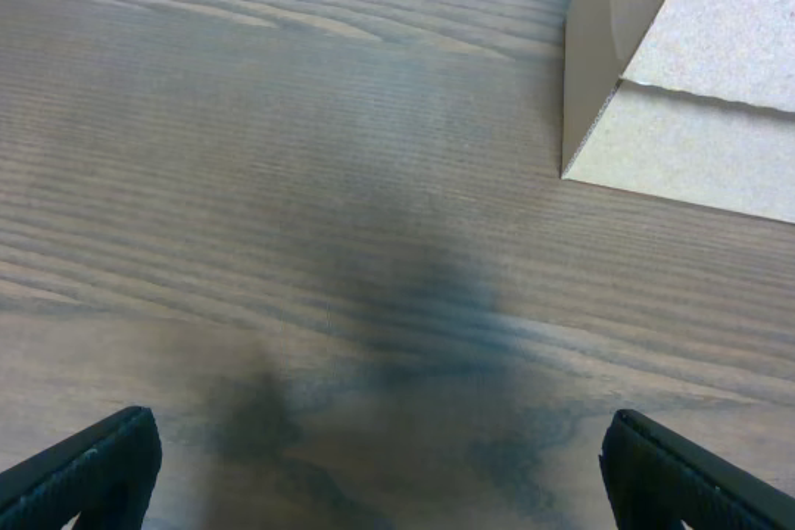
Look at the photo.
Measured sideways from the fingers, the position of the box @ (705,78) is 117 mm right.
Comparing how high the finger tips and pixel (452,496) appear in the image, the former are higher.
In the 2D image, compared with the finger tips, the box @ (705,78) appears higher.
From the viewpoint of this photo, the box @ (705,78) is 168 mm away.
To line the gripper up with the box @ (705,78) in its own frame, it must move 58 mm up.
